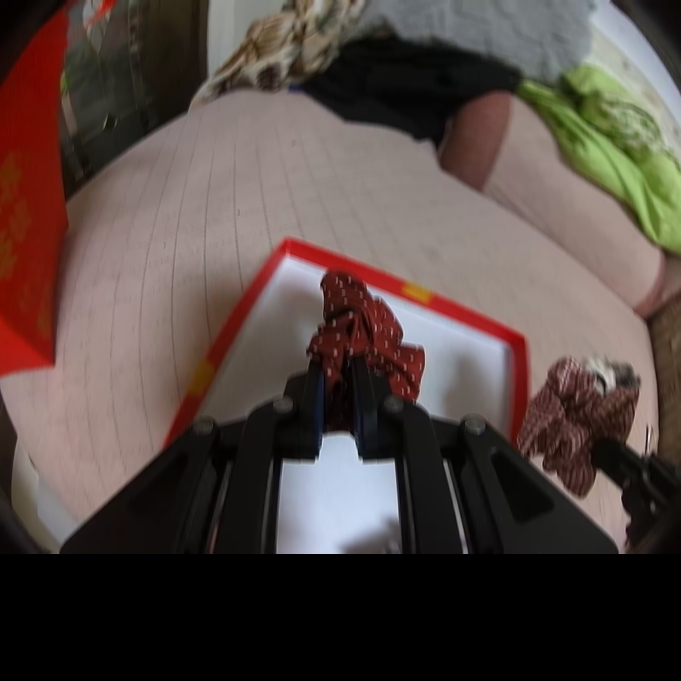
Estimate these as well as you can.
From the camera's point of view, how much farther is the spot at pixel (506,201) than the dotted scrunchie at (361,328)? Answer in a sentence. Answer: Seen from the camera, the spot at pixel (506,201) lies further off than the dotted scrunchie at (361,328) by about 31 cm.
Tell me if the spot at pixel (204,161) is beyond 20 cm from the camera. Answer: yes
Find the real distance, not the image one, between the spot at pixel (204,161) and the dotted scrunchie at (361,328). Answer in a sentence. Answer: A straight line from the spot at pixel (204,161) to the dotted scrunchie at (361,328) would be 36 cm long.
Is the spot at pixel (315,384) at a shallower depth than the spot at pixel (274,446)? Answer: no
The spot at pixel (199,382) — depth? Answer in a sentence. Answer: The spot at pixel (199,382) is at a depth of 15 cm.
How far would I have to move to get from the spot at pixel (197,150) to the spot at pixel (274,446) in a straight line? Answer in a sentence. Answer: Measured point to point, the spot at pixel (197,150) and the spot at pixel (274,446) are 43 cm apart.
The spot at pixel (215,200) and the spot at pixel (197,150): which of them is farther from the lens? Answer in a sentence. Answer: Depth comparison of the spot at pixel (215,200) and the spot at pixel (197,150): the farther is the spot at pixel (197,150).
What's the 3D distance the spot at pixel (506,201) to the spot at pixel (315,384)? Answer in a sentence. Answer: The direct distance between the spot at pixel (506,201) and the spot at pixel (315,384) works out to 52 cm.
